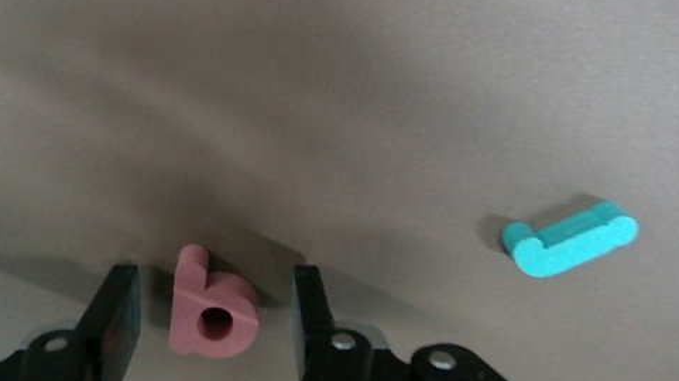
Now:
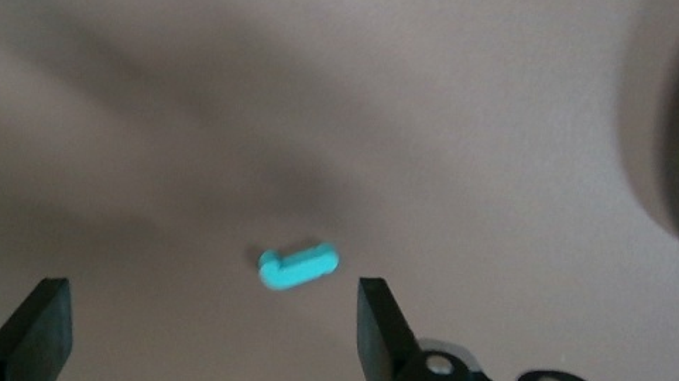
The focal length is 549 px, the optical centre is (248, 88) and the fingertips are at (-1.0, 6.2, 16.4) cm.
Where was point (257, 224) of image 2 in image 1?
[490, 183]
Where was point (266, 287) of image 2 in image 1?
[528, 274]
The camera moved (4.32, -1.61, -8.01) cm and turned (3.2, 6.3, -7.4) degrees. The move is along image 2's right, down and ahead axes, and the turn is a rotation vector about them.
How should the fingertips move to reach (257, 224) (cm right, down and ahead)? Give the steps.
Match in image 1: (490, 183)
Lens distortion: small
Corrected for the turn = (490, 183) rotated by (-3.2, -6.3, 7.4) degrees = (408, 236)
Parallax in x = 408 - 257 = 151 px
Pixels from centre = 408 - 248 = 160 px
Depth = (focal length * move right - pixels from centre * move ahead) / parallax = (549 * 4.32 - 160 * (-8.01)) / 151 = (2371.68 - (-1281.6)) / 151 = 3653.28 / 151 = 24.2 cm
Right of the camera = (x - centre x) * depth / focal length = (257 - 248) * 24.2 / 549 = 0.4 cm
Down from the camera = (y - centre y) * depth / focal length = (224 - 88) * 24.2 / 549 = 6.0 cm
Offset = (right, down, depth) - fingertips = (0.4, 6.0, 24.2) - (-1.0, 6.2, 16.4) = (1.4, -0.2, 7.8) cm
Between the fingers? no
